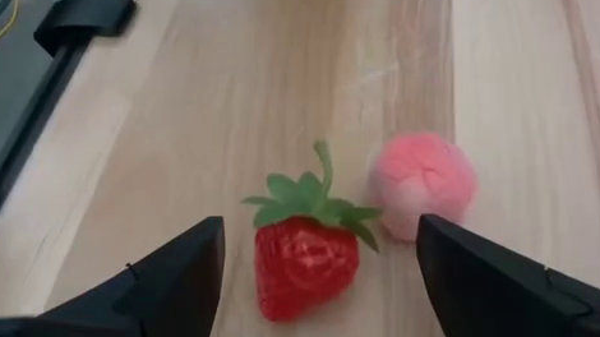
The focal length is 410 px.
(1) Could you tell me how far to the left or right the strawberry at (305, 254) is from the fingers?
Solution: Left: 0.3cm
(2) Work out how far the strawberry at (305, 254) is from the camera's viewpoint.
Solution: Approximately 12.0cm
(3) Please tell me if, in the camera image, the end effector must shift up or down to be aimed at the strawberry at (305, 254).
Solution: Down
